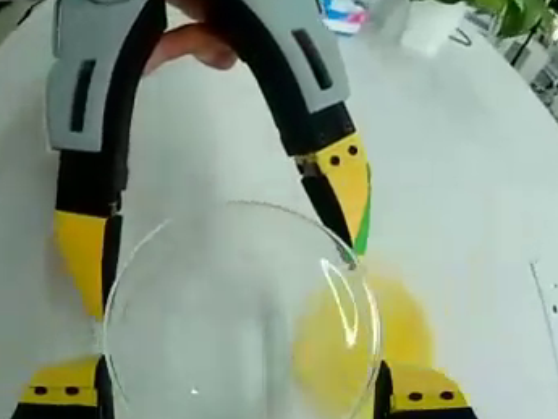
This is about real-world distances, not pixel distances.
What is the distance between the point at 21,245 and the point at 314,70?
0.17m

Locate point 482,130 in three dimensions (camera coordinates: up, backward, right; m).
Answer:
(0.114, -0.435, 0.304)

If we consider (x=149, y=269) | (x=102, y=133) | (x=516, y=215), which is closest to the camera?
(x=102, y=133)

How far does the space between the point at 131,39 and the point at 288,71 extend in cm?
6.0

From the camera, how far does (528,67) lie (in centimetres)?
317.6

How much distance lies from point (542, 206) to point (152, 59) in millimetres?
512

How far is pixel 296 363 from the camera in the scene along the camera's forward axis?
130mm

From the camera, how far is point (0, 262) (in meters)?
0.14

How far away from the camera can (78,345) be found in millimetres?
133

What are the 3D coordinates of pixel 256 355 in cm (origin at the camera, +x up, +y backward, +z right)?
(-5.8, -12.8, -0.8)

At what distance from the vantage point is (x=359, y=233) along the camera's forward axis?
0.14 meters

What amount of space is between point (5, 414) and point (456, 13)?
68.2 cm

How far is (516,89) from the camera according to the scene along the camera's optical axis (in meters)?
0.74

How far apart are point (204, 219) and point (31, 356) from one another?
0.359 ft

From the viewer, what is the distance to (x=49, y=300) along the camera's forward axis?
13.8 centimetres

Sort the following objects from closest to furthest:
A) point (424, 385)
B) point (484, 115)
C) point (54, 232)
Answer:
point (424, 385), point (54, 232), point (484, 115)

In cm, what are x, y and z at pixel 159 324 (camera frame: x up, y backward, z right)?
(-4.5, -12.3, -4.6)

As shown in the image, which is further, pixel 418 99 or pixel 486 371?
pixel 418 99

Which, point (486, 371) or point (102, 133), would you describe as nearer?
point (102, 133)

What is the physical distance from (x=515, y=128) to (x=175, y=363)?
2.177ft

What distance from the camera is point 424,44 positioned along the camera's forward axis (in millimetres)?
507

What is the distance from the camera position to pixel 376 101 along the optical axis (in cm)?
35.2

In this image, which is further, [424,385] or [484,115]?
[484,115]
